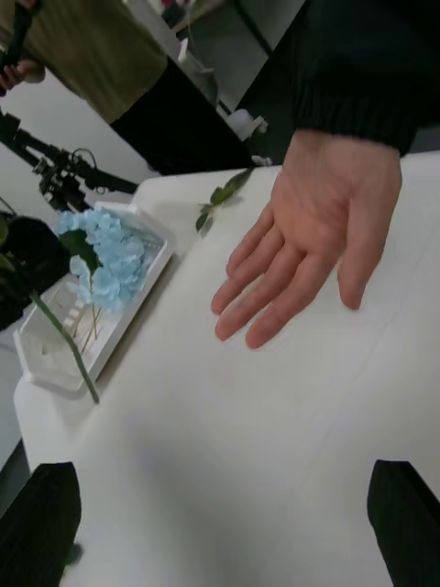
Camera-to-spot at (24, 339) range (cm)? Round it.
Somewhere near 77 centimeters.
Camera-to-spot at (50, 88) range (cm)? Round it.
Somewhere near 200 centimeters.
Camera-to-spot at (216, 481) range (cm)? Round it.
Somewhere near 40 centimeters.
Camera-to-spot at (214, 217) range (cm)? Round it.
Somewhere near 69 centimeters.
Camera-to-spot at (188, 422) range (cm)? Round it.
Somewhere near 48 centimeters.
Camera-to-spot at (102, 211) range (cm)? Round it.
Somewhere near 79 centimeters.
